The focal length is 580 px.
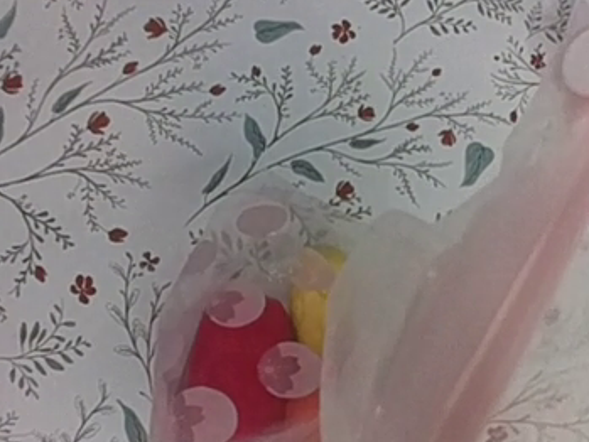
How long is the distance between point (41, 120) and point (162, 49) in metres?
0.09

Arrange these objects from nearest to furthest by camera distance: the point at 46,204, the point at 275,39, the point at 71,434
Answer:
the point at 71,434, the point at 46,204, the point at 275,39

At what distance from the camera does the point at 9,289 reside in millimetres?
339

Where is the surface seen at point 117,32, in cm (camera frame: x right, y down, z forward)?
(-12.3, -12.7, 36.8)

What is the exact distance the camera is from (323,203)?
356 mm

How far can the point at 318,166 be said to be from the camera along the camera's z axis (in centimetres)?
35.9

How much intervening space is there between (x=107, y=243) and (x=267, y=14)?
0.18 m

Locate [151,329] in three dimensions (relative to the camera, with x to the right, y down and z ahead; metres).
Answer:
(-0.088, 0.065, 0.340)

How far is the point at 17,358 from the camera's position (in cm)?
33.3

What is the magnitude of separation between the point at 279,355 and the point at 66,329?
14.0cm

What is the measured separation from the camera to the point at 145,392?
0.33 meters

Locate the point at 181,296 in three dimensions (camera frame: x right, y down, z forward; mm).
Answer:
(-68, 44, 339)

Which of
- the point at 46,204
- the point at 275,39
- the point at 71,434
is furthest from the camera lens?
the point at 275,39

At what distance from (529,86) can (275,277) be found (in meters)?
0.22

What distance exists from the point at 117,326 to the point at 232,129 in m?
0.14

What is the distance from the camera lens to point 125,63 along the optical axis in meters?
0.36

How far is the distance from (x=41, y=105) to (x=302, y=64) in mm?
177

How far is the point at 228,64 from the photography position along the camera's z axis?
1.205 ft

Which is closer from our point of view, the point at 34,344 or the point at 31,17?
the point at 34,344

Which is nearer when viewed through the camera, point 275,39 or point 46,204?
point 46,204

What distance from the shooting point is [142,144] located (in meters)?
0.36

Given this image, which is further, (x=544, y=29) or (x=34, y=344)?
(x=544, y=29)

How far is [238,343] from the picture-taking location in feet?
1.00
